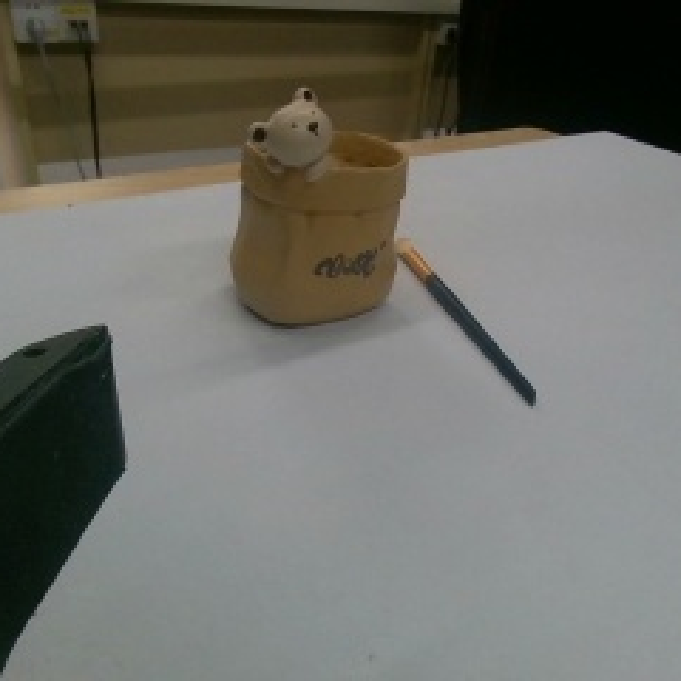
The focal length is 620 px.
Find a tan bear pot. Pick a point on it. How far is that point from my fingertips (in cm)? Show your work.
Where the fingertips would meet: at (416, 375), depth ≈ 11.2 cm
Tan bear pot: at (313, 248), depth ≈ 27.4 cm
Forward = object depth − fingertip depth = 27.4 − 11.2 = 16.2 cm
Right of the fingertips ≈ -3.0 cm
Down from the fingertips ≈ -4.7 cm
Total distance = √(forward² + right² + down²) = √(16.2² + (-3.0)² + (-4.7)²) = 17.1 cm
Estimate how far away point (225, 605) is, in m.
0.173
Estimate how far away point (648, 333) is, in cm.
32.3
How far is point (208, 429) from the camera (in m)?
0.230
